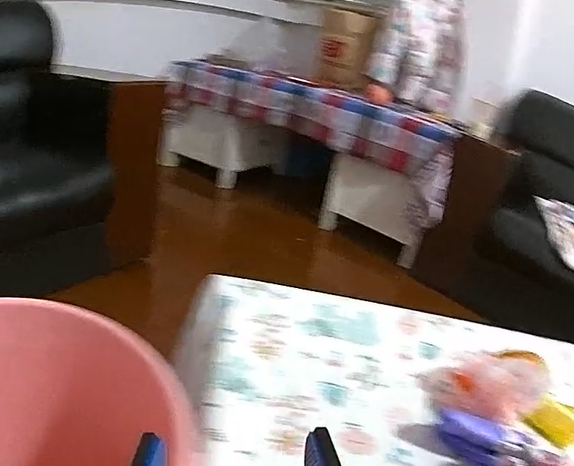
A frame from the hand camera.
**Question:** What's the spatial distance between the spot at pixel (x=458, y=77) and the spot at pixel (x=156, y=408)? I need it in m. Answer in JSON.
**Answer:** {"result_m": 1.97}

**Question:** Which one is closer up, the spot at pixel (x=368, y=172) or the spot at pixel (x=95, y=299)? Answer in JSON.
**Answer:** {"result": "spot at pixel (x=95, y=299)"}

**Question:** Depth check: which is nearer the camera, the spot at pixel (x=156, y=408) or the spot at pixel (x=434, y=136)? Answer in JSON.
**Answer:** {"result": "spot at pixel (x=156, y=408)"}

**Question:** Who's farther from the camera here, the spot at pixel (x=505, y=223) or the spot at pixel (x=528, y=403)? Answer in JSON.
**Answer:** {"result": "spot at pixel (x=505, y=223)"}

